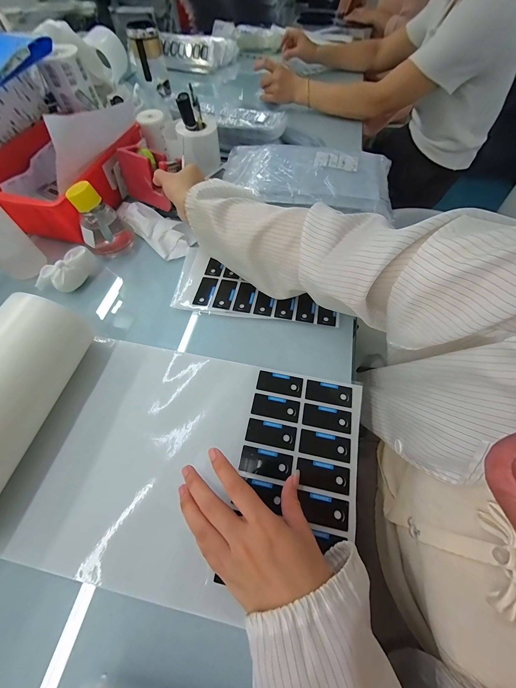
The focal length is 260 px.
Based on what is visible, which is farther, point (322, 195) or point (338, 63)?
point (338, 63)

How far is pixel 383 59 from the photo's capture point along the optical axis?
0.866 m

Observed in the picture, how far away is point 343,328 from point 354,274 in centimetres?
11.3

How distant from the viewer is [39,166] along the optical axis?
53.9 cm

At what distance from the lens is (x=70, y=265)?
1.322 feet

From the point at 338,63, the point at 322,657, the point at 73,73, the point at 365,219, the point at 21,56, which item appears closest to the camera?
the point at 322,657

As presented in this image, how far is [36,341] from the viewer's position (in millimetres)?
330

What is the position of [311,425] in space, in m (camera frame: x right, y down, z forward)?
(0.066, 0.100, 0.319)

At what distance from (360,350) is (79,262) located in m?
0.539

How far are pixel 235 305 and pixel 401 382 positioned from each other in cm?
25.2

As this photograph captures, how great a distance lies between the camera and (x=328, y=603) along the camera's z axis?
7.42 inches

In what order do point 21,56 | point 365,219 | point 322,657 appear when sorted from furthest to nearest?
point 21,56, point 365,219, point 322,657

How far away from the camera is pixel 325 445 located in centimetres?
30.8

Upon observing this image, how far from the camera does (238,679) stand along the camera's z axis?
0.217 metres

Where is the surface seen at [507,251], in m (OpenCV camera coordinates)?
(0.175, -0.065, 0.182)

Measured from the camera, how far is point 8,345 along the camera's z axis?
31.2 cm

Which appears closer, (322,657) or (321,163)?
(322,657)

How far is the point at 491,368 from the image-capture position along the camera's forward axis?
194 mm

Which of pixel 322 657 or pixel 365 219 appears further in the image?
pixel 365 219

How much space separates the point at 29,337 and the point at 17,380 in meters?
0.054

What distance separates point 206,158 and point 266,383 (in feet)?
1.663

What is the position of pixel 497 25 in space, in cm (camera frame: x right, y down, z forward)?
(55.7, -74.0, 60.2)

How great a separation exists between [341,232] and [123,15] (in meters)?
1.381
